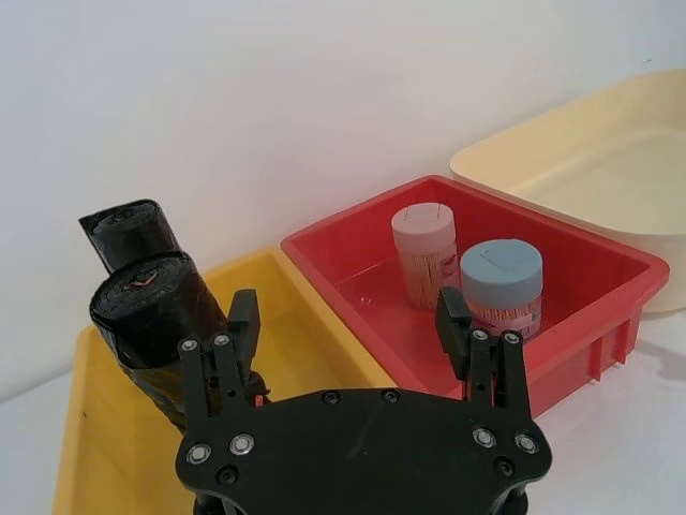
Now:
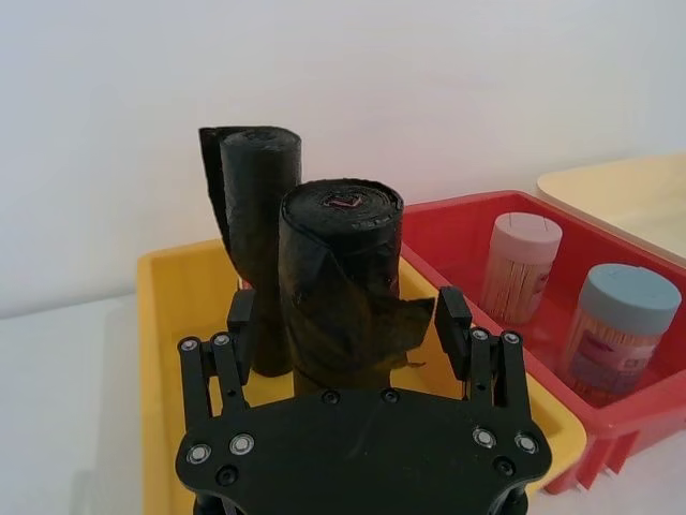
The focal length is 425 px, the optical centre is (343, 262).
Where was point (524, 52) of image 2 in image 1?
[414, 39]
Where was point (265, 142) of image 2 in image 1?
[123, 222]
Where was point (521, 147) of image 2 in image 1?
[444, 127]
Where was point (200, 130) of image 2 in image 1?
[81, 220]
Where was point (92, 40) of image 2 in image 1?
out of view
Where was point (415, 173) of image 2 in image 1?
[340, 181]
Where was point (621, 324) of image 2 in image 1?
[491, 302]
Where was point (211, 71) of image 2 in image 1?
[111, 150]
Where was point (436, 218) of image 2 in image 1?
[355, 224]
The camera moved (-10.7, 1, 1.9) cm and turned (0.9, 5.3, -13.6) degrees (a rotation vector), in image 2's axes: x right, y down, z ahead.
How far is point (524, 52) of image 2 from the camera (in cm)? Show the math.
In image 1: (414, 39)
Lens distortion: small
Without the rotation = (414, 39) rotated by (-0.9, -5.3, 13.6) degrees = (422, 69)
Shift in x = 422 - 524 = -102 px
Pixels from centre = 422 - 343 = 79 px
Depth = (focal length * move right - pixels from centre * move ahead) / shift = (425 * (-10.7) - 79 * 1.9) / (-102) = (-4547.5 - 150.1) / (-102) = -4697.6 / (-102) = 46.1 cm
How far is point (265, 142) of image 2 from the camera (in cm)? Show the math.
In image 1: (123, 222)
Lens distortion: small
Without the rotation = (123, 222) rotated by (-0.9, -5.3, 13.6) degrees = (87, 169)
Shift in x = 87 - 265 = -178 px
Pixels from centre = 87 - 343 = -256 px
Depth = (focal length * move right - pixels from centre * move ahead) / shift = (425 * (-10.7) - (-256) * 1.9) / (-178) = (-4547.5 - (-486.4)) / (-178) = -4061.1 / (-178) = 22.8 cm
